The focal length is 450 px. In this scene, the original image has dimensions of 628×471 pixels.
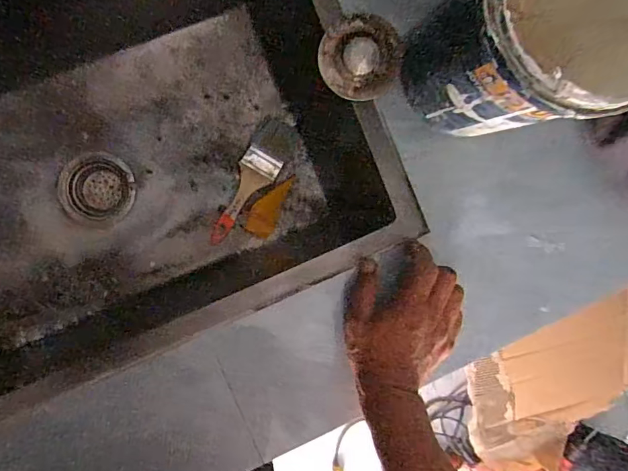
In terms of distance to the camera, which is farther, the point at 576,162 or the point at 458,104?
the point at 576,162

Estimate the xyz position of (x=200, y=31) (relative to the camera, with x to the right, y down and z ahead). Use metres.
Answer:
(-0.165, -0.295, 0.630)

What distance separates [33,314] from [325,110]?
19.77 inches

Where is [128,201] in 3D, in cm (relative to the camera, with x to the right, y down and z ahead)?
(-27.1, -5.0, 62.6)

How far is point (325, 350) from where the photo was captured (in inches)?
19.87

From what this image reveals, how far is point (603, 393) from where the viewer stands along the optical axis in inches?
48.56

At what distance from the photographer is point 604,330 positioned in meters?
1.150

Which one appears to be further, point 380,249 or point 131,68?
point 131,68

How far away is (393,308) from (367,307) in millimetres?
26

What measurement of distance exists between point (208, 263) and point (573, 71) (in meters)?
0.472

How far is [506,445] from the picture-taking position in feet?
3.933

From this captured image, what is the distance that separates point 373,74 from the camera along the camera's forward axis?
1.539ft

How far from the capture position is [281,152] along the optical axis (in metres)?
0.658

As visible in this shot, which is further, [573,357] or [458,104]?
[573,357]

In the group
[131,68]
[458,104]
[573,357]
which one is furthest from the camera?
[573,357]

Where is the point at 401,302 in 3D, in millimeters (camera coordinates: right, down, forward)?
(83, 65, 464)

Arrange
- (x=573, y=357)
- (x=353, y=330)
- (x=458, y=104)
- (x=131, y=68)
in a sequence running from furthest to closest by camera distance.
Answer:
(x=573, y=357), (x=131, y=68), (x=353, y=330), (x=458, y=104)

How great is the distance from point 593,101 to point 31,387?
26.81 inches

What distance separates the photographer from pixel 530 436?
119.3 centimetres

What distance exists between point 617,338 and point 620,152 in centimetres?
85.4

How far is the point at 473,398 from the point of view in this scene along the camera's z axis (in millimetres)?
1128

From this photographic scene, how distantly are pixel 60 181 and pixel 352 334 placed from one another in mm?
449

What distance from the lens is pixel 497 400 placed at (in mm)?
1134
